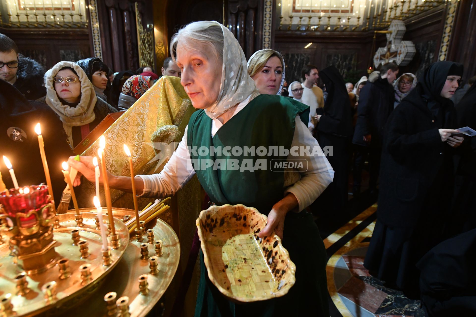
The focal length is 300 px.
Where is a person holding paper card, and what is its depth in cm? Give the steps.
Position in the image: (415, 179)
Edges: (394, 285), (440, 63)
Size in pixels = √((440 − 394)² + (285 − 63)²) = 227 px
True size ≈ 146.0 cm
Distance from the camera = focal length × true size / size in pixels = 300 × 146.0 / 227 = 193.0 cm
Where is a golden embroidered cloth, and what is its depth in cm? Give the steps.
Position in the image: (136, 135)
Edges: (90, 206), (180, 84)
Size in pixels = √((180 − 90)² + (206 − 84)²) = 152 px
True size ≈ 72.4 cm
Distance from the camera = focal length × true size / size in pixels = 300 × 72.4 / 152 = 142.9 cm
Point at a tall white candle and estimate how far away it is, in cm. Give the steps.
Position in the image: (101, 223)
Edges: (95, 196), (106, 250)
Size in pixels = √((106 − 95)² + (250 − 196)²) = 55 px
True size ≈ 14.6 cm
Distance from the camera = focal length × true size / size in pixels = 300 × 14.6 / 55 = 79.6 cm
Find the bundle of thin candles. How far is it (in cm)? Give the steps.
Position in the image: (149, 213)
Edges: (127, 227), (170, 198)
Size in pixels = √((170 − 127)² + (227 − 198)²) = 52 px
True size ≈ 18.3 cm
Distance from the camera = focal length × true size / size in pixels = 300 × 18.3 / 52 = 105.6 cm
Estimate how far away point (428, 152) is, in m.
1.868
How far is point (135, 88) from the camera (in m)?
2.144
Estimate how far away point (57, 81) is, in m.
1.668
